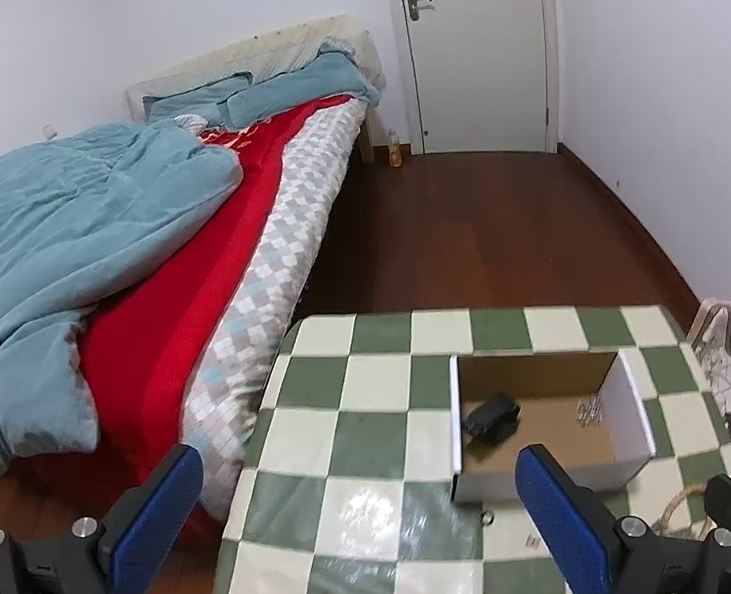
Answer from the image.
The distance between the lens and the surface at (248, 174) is 92 centimeters.
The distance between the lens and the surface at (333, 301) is 126 centimeters.
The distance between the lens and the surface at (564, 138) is 198 centimeters.
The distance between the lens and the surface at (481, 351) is 44 centimeters.
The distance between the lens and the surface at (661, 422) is 31 centimeters.
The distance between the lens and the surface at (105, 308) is 53 centimeters.
